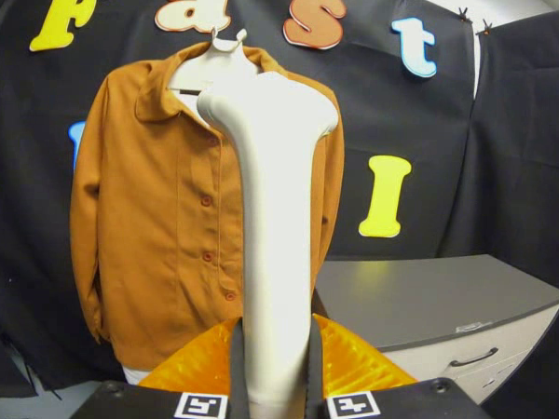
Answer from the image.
Question: Depth reading at point (x=184, y=98)?
Answer: Point (x=184, y=98) sits about 42.8cm away.

Question: Depth reading at point (x=61, y=17)?
Answer: Point (x=61, y=17) sits about 59.8cm away.

Question: Depth reading at point (x=183, y=20)?
Answer: Point (x=183, y=20) sits about 71.3cm away.

Question: Depth reading at point (x=130, y=305)?
Answer: Point (x=130, y=305) sits about 44.0cm away.

